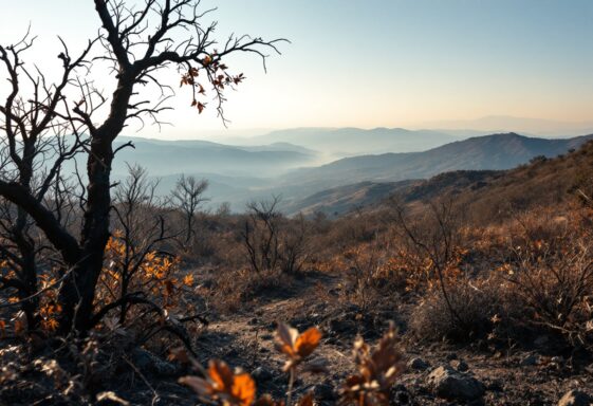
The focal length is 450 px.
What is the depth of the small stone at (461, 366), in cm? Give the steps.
Edges: (452, 360), (467, 371)
Physical size ≈ 16.1 cm
Size in pixels = sqrt((467 - 452)^2 + (371 - 360)^2) = 19 px
Depth = focal length * physical size / size in pixels = 450 * 16.1 / 19 = 381.3 cm
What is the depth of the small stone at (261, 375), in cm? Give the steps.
Edges: (251, 374), (272, 374)
Physical size ≈ 17.4 cm
Size in pixels = 272 - 251 = 21 px
Depth = focal length * physical size / size in pixels = 450 * 17.4 / 21 = 372.9 cm
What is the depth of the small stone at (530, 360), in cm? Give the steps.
Edges: (520, 362), (538, 362)
Physical size ≈ 15.1 cm
Size in pixels = 538 - 520 = 18 px
Depth = focal length * physical size / size in pixels = 450 * 15.1 / 18 = 377.5 cm
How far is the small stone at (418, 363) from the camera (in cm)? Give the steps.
Edges: (407, 364), (429, 365)
Physical size ≈ 19.8 cm
Size in pixels = sqrt((429 - 407)^2 + (365 - 364)^2) = 22 px
Depth = focal length * physical size / size in pixels = 450 * 19.8 / 22 = 405.0 cm
